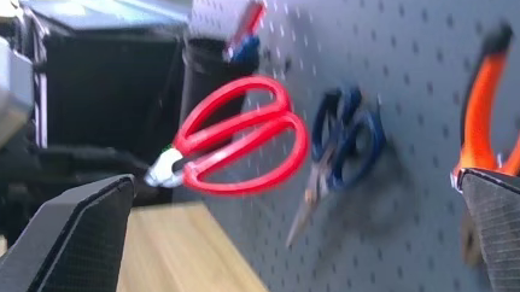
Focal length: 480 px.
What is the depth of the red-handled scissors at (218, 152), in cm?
29.6
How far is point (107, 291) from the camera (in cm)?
8.7
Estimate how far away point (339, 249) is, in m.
0.429
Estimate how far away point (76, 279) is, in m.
0.074
